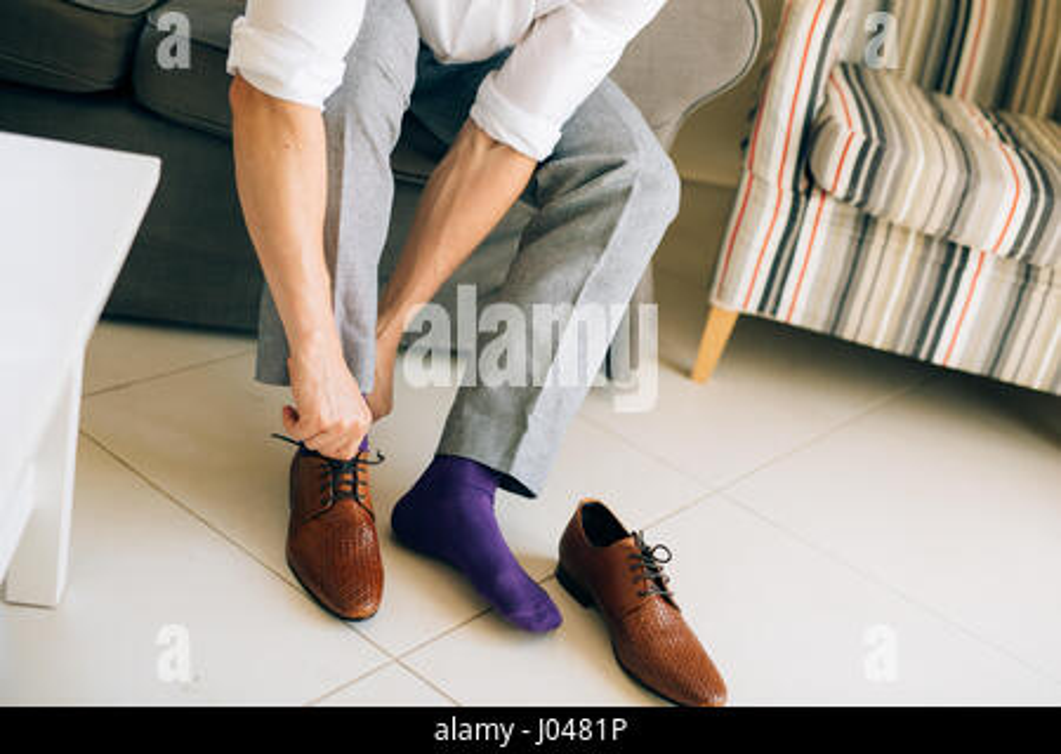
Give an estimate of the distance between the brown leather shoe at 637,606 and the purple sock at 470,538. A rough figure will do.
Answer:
0.2 m
